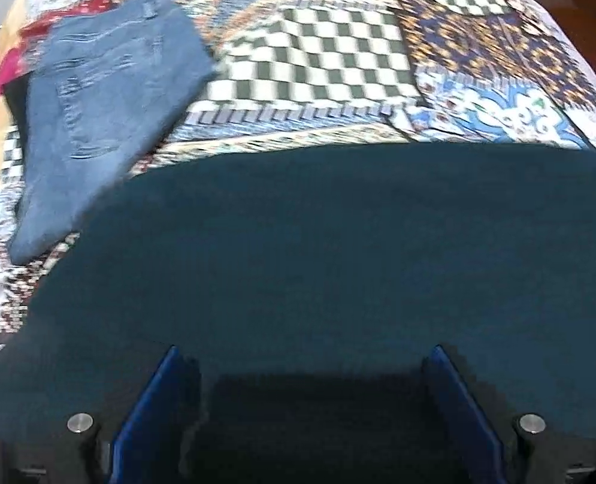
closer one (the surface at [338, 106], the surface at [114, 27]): the surface at [338, 106]
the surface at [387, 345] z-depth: 12.5 cm
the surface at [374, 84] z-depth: 26.7 cm
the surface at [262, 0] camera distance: 29.2 cm
